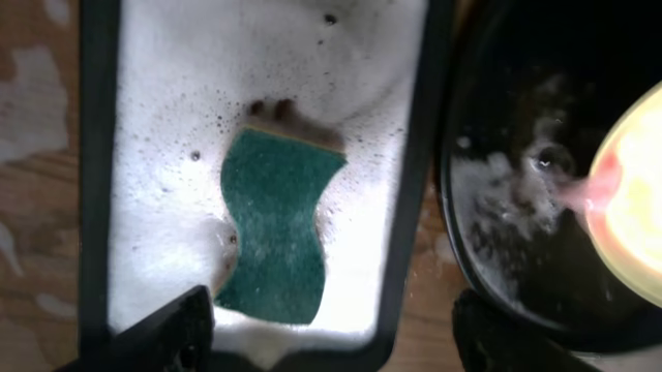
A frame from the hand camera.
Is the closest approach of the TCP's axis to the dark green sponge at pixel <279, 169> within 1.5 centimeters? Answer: no
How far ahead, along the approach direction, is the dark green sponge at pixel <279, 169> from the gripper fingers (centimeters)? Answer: 11.1 centimeters
